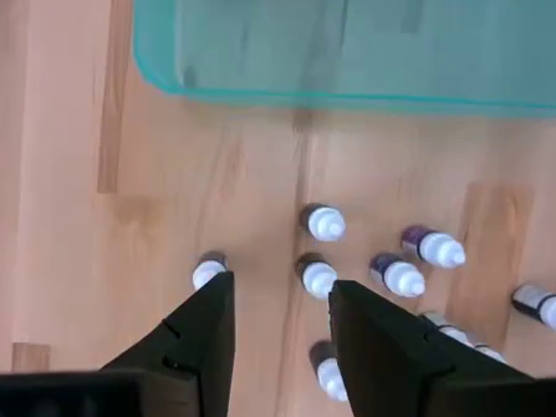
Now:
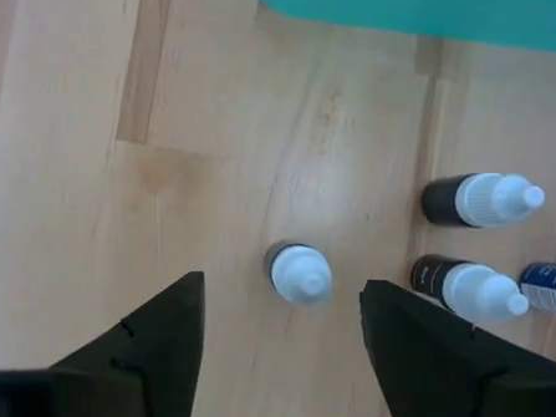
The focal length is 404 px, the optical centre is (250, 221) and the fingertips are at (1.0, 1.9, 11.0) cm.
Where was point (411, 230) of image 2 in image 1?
[294, 238]
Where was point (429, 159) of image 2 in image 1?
[305, 189]
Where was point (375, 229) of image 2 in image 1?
[270, 239]
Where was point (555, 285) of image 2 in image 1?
[380, 271]
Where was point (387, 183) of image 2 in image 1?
[277, 207]
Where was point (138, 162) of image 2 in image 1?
[113, 206]
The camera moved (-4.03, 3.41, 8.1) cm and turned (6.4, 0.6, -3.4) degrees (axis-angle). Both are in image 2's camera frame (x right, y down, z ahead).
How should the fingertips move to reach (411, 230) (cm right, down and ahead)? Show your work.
Same point in image 1: (294, 238)
Lens distortion: small
Without the rotation = (294, 238) rotated by (-6.4, -0.6, 3.4) degrees = (288, 286)
Shift in x = 288 − 411 = -123 px
Pixels from centre = 288 − 250 = 38 px
Depth = (focal length × move right − pixels from centre × move ahead) ÷ shift = (404 × (-4.03) − 38 × 8.1) ÷ (-123) = (-1628.12 − 307.8) ÷ (-123) = -1935.92 ÷ (-123) = 15.7 cm
Right of the camera = (x − centre x) × depth ÷ focal length = (411 − 250) × 15.7 ÷ 404 = 6.3 cm
Down from the camera = (y − centre y) × depth ÷ focal length = (230 − 221) × 15.7 ÷ 404 = 0.3 cm
From the fingertips = (right, down, depth) − fingertips = (6.3, 0.3, 15.7) − (1.0, 1.9, 11.0) = (5.3, -1.6, 4.7) cm
Is that point where the fingertips would close? no
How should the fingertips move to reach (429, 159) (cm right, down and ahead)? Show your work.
Same point in image 1: (305, 189)
Lens distortion: small
Without the rotation = (305, 189) rotated by (-6.4, -0.6, 3.4) degrees = (301, 237)
Shift in x = 301 − 429 = -128 px
Pixels from centre = 301 − 250 = 51 px
Depth = (focal length × move right − pixels from centre × move ahead) ÷ shift = (404 × (-4.03) − 51 × 8.1) ÷ (-128) = (-1628.12 − 413.1) ÷ (-128) = -2041.22 ÷ (-128) = 15.9 cm
Right of the camera = (x − centre x) × depth ÷ focal length = (429 − 250) × 15.9 ÷ 404 = 7.0 cm
Down from the camera = (y − centre y) × depth ÷ focal length = (159 − 221) × 15.9 ÷ 404 = -2.4 cm
From the fingertips = (right, down, depth) − fingertips = (7.0, -2.4, 15.9) − (1.0, 1.9, 11.0) = (6.0, -4.3, 4.9) cm
Is that point where the fingertips would close? no
